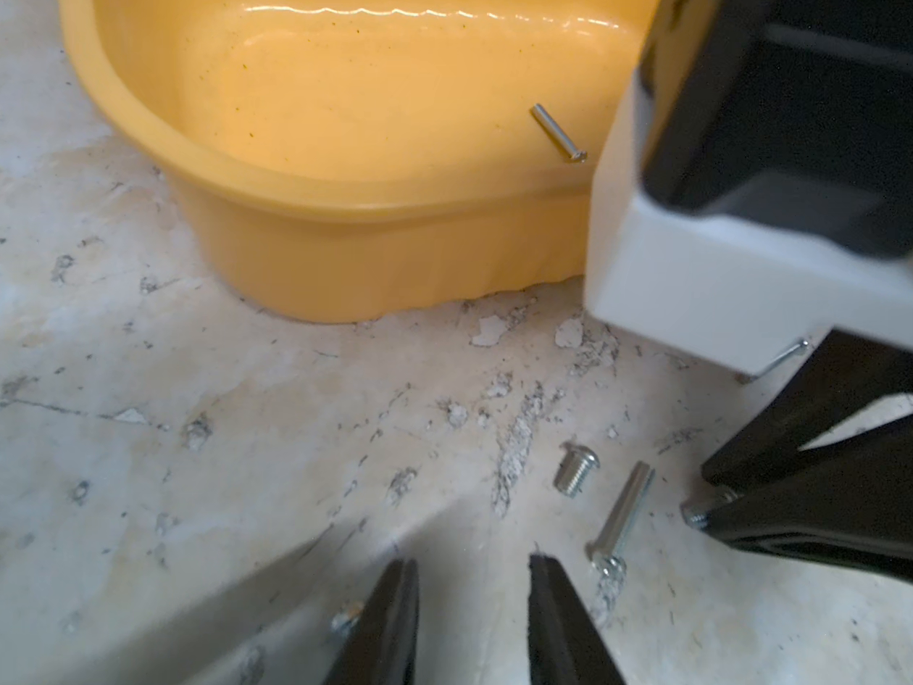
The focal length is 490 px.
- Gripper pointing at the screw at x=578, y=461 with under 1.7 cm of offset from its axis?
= no
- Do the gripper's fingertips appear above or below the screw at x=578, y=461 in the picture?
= below
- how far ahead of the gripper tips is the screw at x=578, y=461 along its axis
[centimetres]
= 4.4
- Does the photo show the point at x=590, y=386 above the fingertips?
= yes
